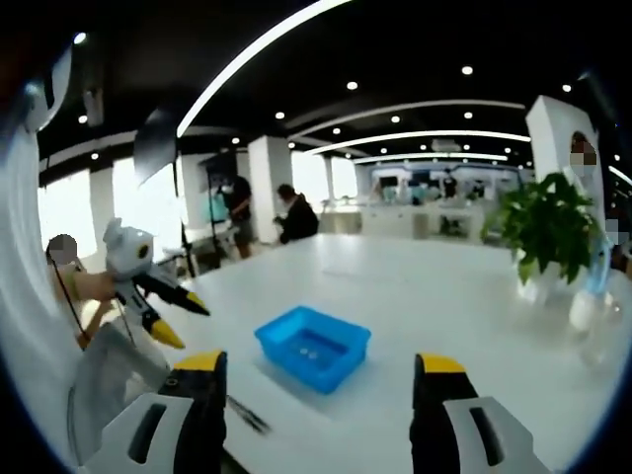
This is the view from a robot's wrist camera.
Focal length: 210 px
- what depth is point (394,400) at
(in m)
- about 0.22 m
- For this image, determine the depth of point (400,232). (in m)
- about 2.59 m
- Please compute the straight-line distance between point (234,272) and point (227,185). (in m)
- about 1.45 m
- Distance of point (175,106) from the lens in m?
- about 1.83 m
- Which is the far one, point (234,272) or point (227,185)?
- point (227,185)
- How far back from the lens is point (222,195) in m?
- about 1.94 m
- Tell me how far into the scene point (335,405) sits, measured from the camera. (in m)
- about 0.23 m
